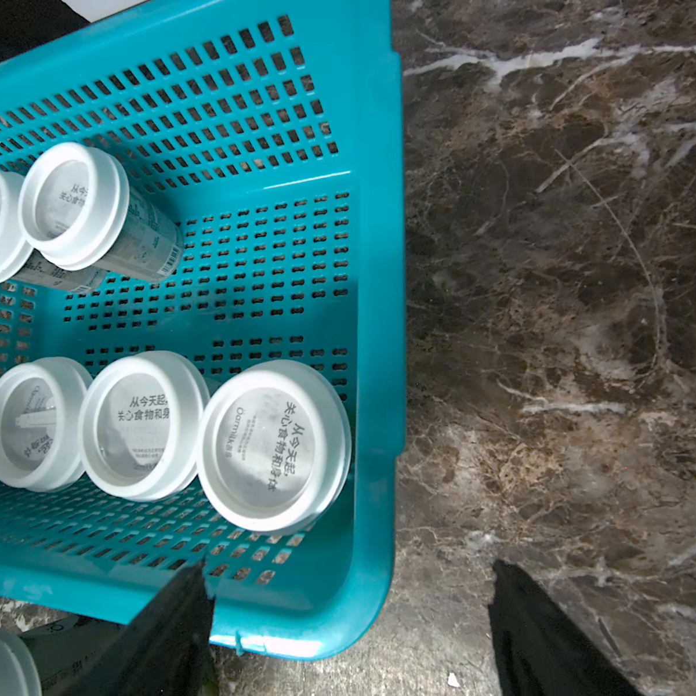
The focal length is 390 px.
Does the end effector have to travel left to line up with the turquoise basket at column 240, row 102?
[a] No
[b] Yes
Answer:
b
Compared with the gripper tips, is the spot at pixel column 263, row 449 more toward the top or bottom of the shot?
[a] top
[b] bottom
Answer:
a
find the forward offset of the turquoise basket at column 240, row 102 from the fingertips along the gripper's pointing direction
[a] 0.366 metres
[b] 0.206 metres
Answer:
b
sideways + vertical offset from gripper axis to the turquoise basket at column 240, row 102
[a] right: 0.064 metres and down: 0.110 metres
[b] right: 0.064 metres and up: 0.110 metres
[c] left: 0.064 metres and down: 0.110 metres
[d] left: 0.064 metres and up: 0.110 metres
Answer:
d
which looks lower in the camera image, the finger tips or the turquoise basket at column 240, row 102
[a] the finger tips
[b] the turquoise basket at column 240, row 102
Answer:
a
